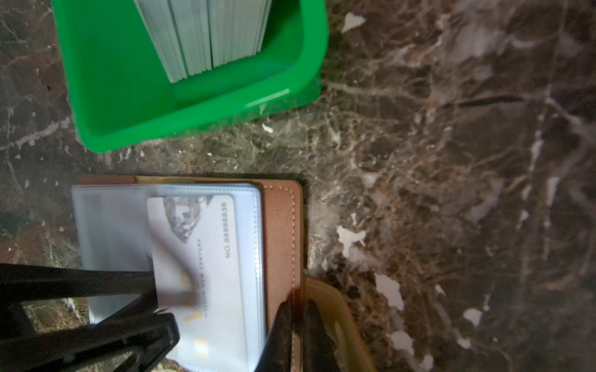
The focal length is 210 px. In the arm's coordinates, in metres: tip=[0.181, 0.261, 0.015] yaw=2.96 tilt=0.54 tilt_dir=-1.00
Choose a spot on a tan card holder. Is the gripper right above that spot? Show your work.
Tan card holder: pixel (280, 191)
Spot straight below the gripper: (298, 305)
Offset right in the picture ≈ -0.006 m
Offset up in the picture ≈ 0.051 m
Picture right, in the arm's axes = (cos(yaw), sin(yaw)) = (cos(2.96), sin(2.96)) = (-0.984, 0.181)
Picture up, in the arm's axes = (-sin(yaw), cos(yaw)) = (-0.181, -0.984)
Move = offset right * picture right + offset up * picture up = -0.006 * (-0.984, 0.181) + 0.051 * (-0.181, -0.984) = (-0.003, -0.051) m
Goal = tip + move = (0.181, 0.261) + (-0.003, -0.051) = (0.178, 0.210) m
Length of the move = sqrt((-0.003)^2 + (-0.051)^2) = 0.051 m
Lined up (within 0.02 m)? 0.051 >= 0.02, so no
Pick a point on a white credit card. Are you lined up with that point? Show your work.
White credit card: pixel (193, 221)
Spot straight below the gripper: (298, 305)
Offset right in the picture ≈ -0.051 m
Offset up in the picture ≈ 0.036 m
Picture right, in the arm's axes = (cos(yaw), sin(yaw)) = (cos(2.96), sin(2.96)) = (-0.984, 0.181)
Picture up, in the arm's axes = (-sin(yaw), cos(yaw)) = (-0.181, -0.984)
Move = offset right * picture right + offset up * picture up = -0.051 * (-0.984, 0.181) + 0.036 * (-0.181, -0.984) = (0.044, -0.045) m
Goal = tip + move = (0.181, 0.261) + (0.044, -0.045) = (0.225, 0.216) m
Length of the move = sqrt(0.044^2 + (-0.045)^2) = 0.063 m
Lined up (within 0.02 m)? 0.063 >= 0.02, so no
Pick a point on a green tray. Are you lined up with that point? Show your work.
Green tray: pixel (129, 107)
Spot straight below the gripper: (298, 305)
Offset right in the picture ≈ -0.067 m
Offset up in the picture ≈ 0.085 m
Picture right, in the arm's axes = (cos(yaw), sin(yaw)) = (cos(2.96), sin(2.96)) = (-0.984, 0.181)
Picture up, in the arm's axes = (-sin(yaw), cos(yaw)) = (-0.181, -0.984)
Move = offset right * picture right + offset up * picture up = -0.067 * (-0.984, 0.181) + 0.085 * (-0.181, -0.984) = (0.051, -0.096) m
Goal = tip + move = (0.181, 0.261) + (0.051, -0.096) = (0.232, 0.165) m
Length of the move = sqrt(0.051^2 + (-0.096)^2) = 0.109 m
Lined up (within 0.02 m)? 0.109 >= 0.02, so no
